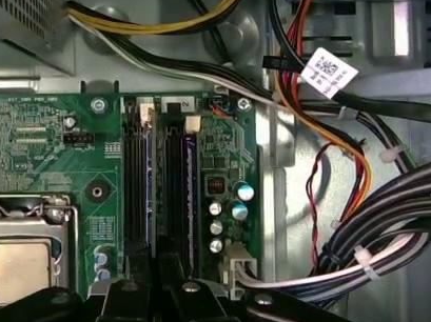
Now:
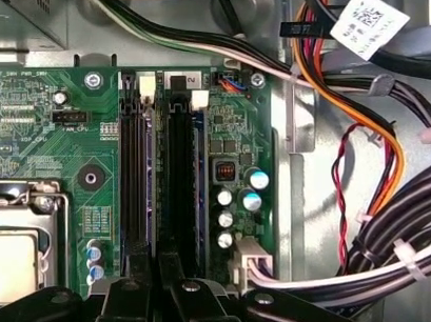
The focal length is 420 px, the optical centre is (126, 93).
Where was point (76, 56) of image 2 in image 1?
[82, 82]
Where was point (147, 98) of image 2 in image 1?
[146, 122]
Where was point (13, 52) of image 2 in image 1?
[26, 79]
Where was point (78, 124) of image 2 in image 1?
[86, 144]
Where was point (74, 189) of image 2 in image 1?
[82, 202]
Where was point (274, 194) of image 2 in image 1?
[259, 204]
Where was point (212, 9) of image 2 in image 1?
[203, 39]
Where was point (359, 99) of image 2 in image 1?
[331, 122]
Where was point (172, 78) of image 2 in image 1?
[168, 104]
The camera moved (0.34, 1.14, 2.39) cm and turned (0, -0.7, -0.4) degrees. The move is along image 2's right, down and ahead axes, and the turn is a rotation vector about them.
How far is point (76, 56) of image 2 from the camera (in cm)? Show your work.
Match in image 1: (82, 82)
Lens distortion: small
With the camera's turn undone = (82, 82) rotated by (0, 0.7, 0.4) degrees = (87, 82)
Disparity in y = 82 - 56 = 26 px
Pixels from centre = 82 - 93 = -11 px
Depth = (focal length × move down - pixels from centre × move ahead) / disparity = (420 × 1.14 - (-11) × 2.39) / 26 = (478.8 - (-26.29)) / 26 = 505.09 / 26 = 19.4 cm
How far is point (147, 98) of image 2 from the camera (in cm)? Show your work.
Match in image 1: (146, 122)
Lens distortion: small
With the camera's turn undone = (146, 122) rotated by (0, 0.7, 0.4) degrees = (151, 122)
Disparity in y = 122 - 98 = 24 px
Pixels from centre = 122 - 93 = 29 px
Depth = (focal length × move down - pixels from centre × move ahead) / disparity = (420 × 1.14 - 29 × 2.39) / 24 = (478.8 - 69.31) / 24 = 409.49 / 24 = 17.1 cm
